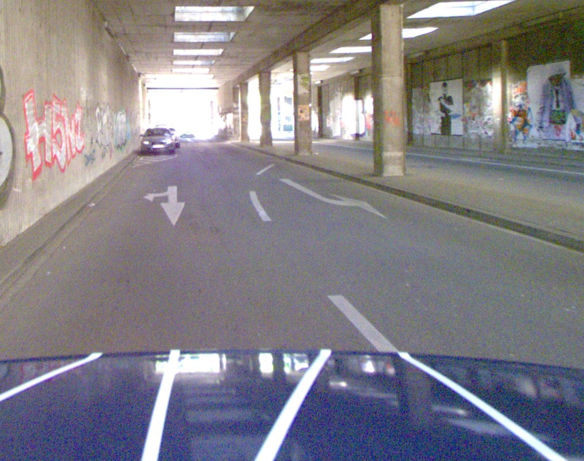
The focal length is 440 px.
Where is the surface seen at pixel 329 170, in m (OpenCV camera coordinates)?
(0.97, -1.82, 13.93)

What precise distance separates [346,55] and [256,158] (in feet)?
27.0

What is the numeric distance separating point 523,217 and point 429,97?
18484mm

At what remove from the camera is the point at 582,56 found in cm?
1640

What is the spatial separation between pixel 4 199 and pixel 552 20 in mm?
18380

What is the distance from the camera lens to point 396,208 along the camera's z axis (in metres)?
8.88

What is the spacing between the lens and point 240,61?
22884mm

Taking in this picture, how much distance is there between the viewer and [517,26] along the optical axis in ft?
59.9

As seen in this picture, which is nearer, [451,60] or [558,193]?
[558,193]

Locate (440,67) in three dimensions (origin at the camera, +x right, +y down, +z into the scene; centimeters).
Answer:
(709, -815, 2357)

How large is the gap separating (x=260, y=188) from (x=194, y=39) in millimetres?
9395

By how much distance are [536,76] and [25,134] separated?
18.3 meters

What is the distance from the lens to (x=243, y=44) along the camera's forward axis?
1743 cm

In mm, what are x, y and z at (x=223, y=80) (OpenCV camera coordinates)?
(-5243, -11438, 33072)

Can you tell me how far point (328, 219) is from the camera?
7973 mm

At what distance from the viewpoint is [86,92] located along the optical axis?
9.80 meters

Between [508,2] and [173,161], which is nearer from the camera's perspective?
[508,2]

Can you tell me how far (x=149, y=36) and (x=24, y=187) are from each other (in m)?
11.5

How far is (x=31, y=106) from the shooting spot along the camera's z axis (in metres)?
5.69

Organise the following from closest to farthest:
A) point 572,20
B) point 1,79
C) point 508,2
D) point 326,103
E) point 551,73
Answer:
point 1,79 → point 508,2 → point 572,20 → point 551,73 → point 326,103

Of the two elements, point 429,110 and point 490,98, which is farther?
point 429,110

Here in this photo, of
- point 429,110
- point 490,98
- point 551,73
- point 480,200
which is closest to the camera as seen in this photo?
point 480,200

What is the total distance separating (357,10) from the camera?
38.1 feet
